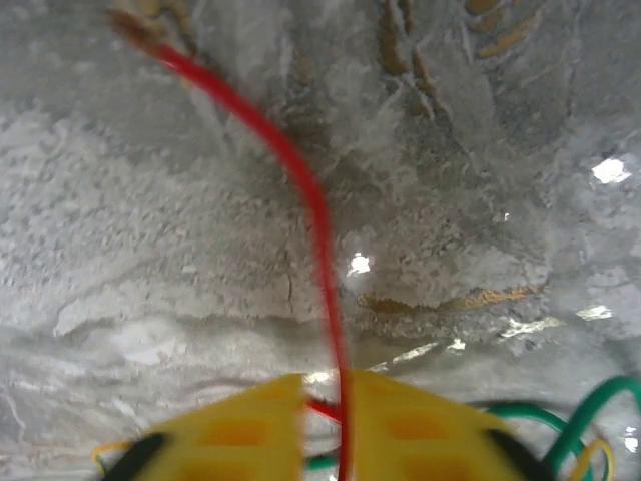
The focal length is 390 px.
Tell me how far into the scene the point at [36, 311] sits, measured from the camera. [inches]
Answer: Roughly 4.0in.
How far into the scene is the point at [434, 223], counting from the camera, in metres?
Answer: Roughly 0.070m.
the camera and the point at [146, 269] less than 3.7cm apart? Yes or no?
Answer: No.
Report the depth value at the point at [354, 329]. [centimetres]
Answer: Roughly 8.8cm.
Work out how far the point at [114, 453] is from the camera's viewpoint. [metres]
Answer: Roughly 0.142m.
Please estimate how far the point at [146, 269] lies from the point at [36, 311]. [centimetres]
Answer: Roughly 4.0cm.
